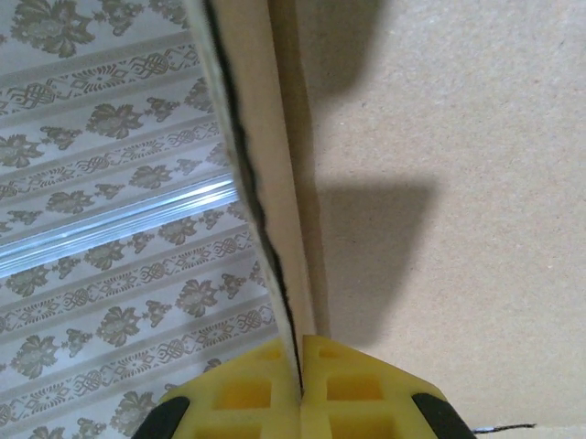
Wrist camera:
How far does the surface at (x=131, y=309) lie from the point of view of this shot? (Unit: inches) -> 24.0
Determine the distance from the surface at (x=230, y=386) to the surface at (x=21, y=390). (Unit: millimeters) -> 681
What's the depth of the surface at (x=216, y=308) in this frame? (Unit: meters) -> 0.613
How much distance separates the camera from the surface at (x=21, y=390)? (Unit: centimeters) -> 55.5
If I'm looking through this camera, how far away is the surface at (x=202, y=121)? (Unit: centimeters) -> 54.1
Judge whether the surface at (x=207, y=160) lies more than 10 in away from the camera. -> yes
